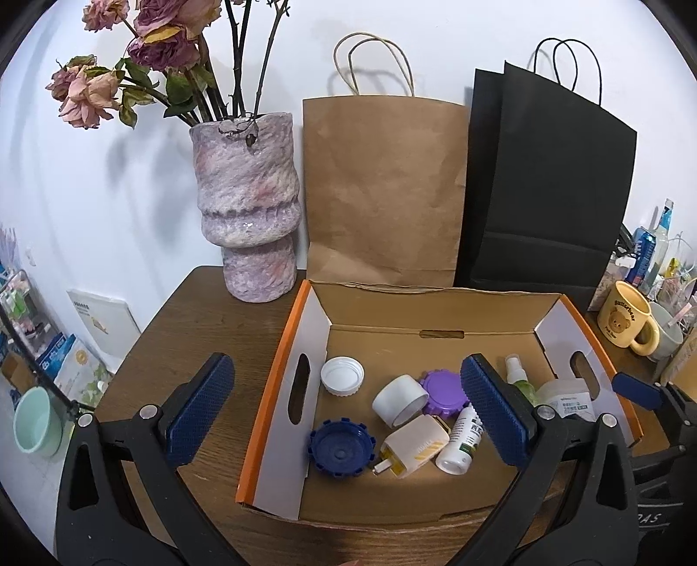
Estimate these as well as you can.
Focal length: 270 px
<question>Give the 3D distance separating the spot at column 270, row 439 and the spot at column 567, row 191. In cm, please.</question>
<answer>38.8cm.</answer>
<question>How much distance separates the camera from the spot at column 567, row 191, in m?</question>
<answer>0.230m.</answer>
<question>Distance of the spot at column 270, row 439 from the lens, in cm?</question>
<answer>14.5cm.</answer>
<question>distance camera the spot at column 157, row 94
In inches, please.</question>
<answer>7.3in.</answer>
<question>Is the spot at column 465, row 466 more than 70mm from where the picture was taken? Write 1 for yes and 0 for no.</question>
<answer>1</answer>
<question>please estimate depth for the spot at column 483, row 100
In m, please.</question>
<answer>0.236m.</answer>
